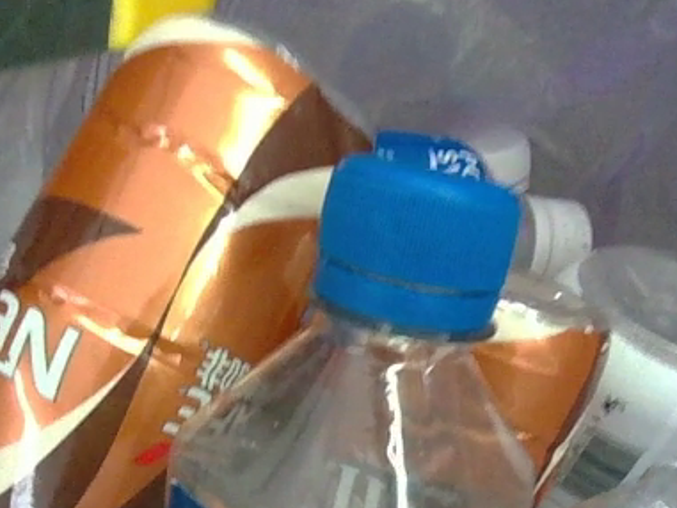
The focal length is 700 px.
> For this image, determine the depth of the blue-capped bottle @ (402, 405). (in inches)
In camera coordinates, the blue-capped bottle @ (402, 405) has a depth of 3.7 inches.
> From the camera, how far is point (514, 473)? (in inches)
From the lens, point (514, 473) is about 4.1 inches away.
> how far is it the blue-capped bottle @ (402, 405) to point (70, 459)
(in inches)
The distance separating the blue-capped bottle @ (402, 405) and point (70, 459) is roughly 2.4 inches.
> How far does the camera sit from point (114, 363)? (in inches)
The range from the camera to point (114, 363) is 4.7 inches.
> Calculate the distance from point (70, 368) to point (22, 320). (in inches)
A straight line from point (70, 368) to point (22, 320) would be 0.5 inches long.
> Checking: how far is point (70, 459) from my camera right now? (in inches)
The camera sees point (70, 459) at a depth of 4.6 inches.
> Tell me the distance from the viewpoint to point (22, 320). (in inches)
Measured from the camera, point (22, 320) is 4.8 inches away.
